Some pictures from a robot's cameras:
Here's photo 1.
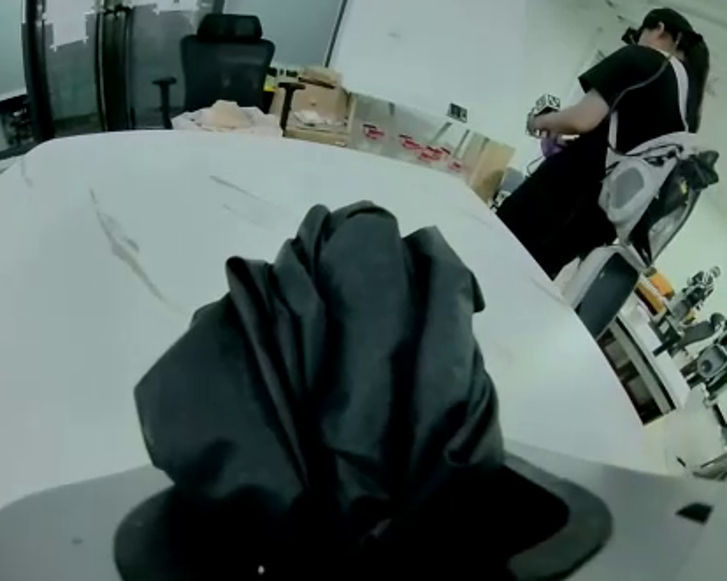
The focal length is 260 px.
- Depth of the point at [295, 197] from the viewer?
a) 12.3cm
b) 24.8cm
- b
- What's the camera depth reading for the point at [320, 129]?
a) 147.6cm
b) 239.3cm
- a
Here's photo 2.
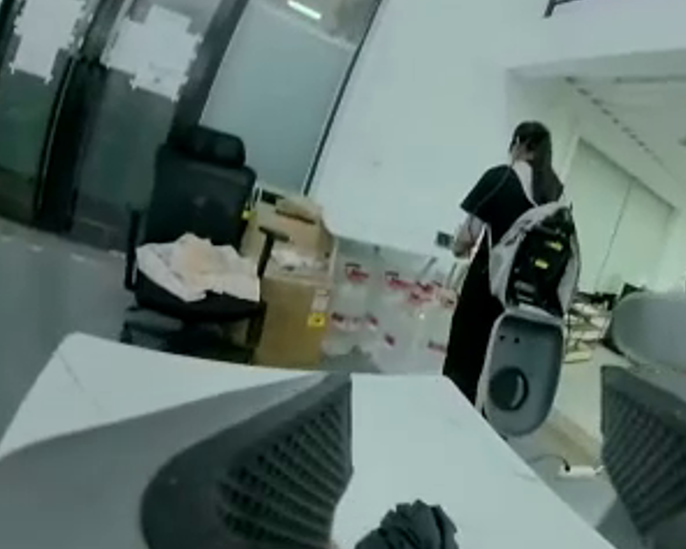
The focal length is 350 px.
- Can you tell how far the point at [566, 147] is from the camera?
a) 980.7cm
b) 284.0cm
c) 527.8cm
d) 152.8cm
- b
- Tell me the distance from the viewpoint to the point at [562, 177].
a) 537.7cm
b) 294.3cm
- b
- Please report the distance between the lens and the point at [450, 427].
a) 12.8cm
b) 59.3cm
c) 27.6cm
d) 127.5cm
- b
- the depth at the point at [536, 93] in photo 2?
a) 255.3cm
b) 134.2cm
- a
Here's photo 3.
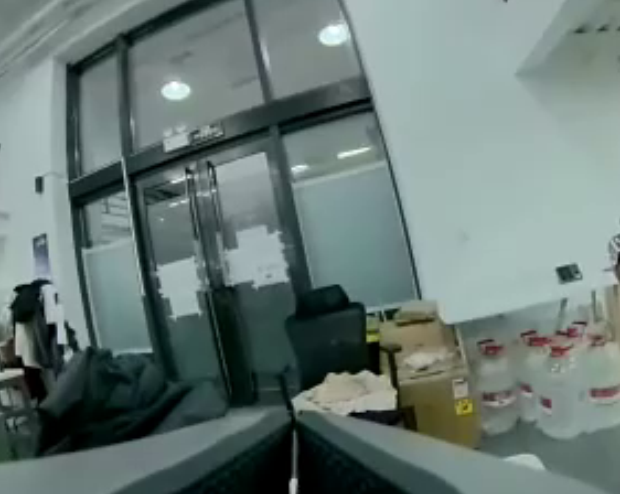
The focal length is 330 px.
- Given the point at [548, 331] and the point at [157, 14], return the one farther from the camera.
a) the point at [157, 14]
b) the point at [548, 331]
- a
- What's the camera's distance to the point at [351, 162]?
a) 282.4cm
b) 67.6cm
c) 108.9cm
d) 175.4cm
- a
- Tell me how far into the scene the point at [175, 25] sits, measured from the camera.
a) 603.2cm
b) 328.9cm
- b
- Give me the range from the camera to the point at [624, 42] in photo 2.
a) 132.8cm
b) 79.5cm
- a
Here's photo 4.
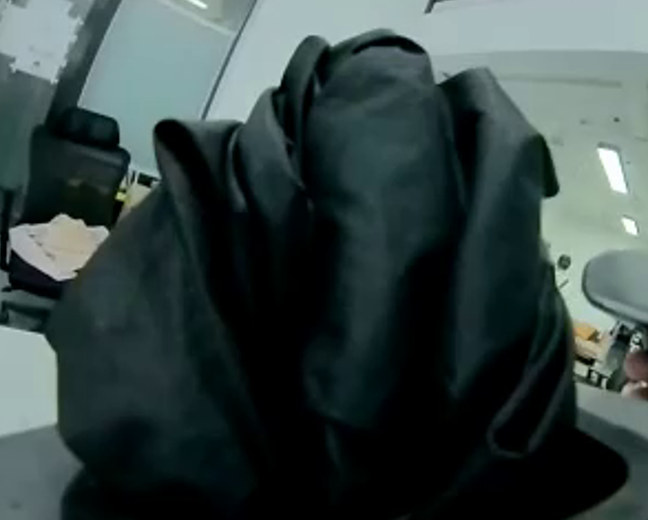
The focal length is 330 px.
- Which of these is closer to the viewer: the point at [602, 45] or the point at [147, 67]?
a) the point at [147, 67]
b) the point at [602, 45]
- b
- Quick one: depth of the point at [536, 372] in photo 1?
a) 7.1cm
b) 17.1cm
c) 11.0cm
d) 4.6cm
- b
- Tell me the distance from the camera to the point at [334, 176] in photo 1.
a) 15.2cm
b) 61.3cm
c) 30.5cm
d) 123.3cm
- c
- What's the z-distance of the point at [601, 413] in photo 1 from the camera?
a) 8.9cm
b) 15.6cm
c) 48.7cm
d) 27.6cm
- b
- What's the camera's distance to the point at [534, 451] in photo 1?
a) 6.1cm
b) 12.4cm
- b
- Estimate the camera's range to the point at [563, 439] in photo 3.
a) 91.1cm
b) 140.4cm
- b
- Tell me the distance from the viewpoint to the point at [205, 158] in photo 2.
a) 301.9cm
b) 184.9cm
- b
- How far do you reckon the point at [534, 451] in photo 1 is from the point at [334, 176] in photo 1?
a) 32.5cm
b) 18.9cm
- a
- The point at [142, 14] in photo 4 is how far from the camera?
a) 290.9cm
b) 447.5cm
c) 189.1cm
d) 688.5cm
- c
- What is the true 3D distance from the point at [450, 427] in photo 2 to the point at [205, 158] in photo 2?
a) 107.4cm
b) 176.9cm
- b
